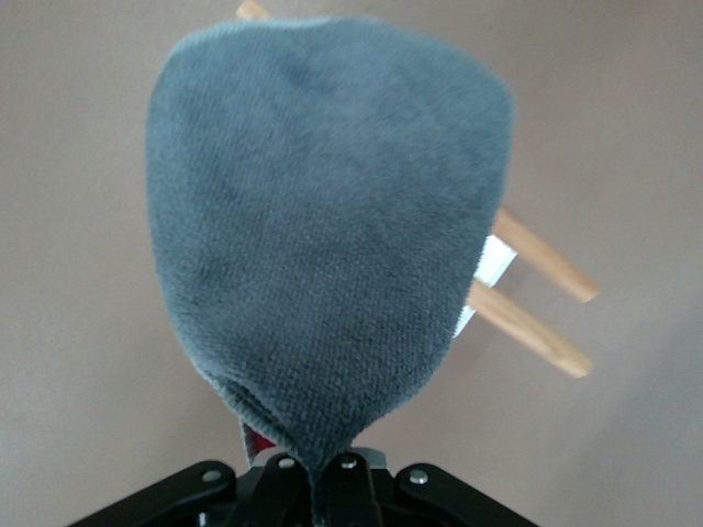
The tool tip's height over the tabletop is 0.161 meters.
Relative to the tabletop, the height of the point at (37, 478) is 0.000 meters.
